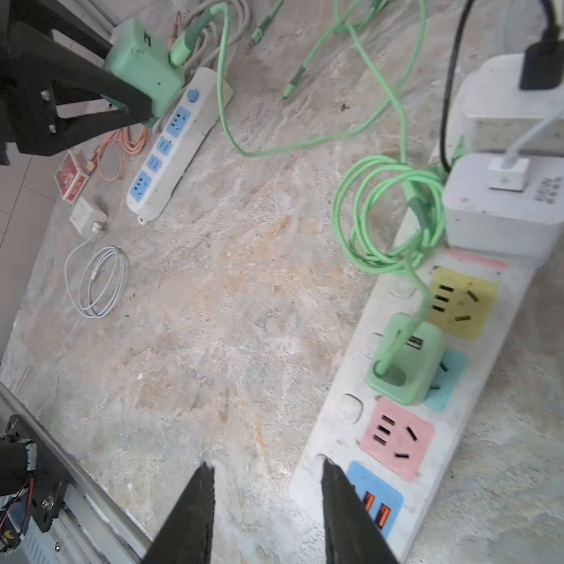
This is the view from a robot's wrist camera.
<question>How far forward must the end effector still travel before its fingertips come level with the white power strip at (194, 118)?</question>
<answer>The white power strip at (194, 118) is 15.1 in ahead.</answer>
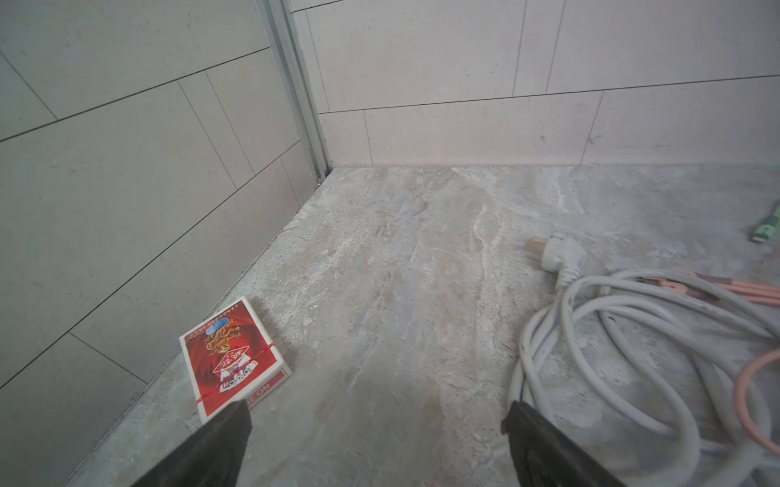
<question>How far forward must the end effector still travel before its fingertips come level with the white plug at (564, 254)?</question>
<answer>The white plug at (564, 254) is 5.1 in ahead.</answer>
